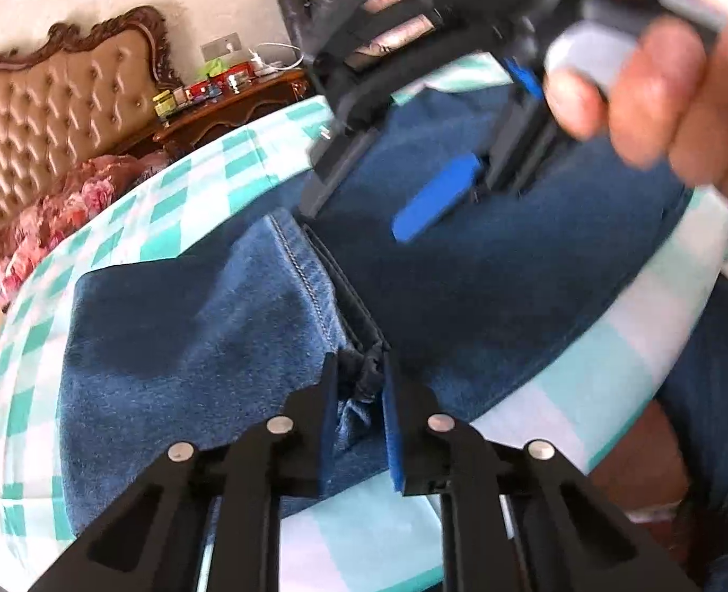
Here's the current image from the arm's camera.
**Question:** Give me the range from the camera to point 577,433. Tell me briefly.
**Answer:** Roughly 99 mm from the viewpoint.

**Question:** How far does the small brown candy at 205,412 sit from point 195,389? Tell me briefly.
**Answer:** I can't tell, because I don't see any small brown candy.

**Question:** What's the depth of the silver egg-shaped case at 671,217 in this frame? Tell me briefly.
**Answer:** There isn't a silver egg-shaped case in this view.

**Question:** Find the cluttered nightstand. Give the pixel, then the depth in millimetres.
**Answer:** 236,103, 853 mm

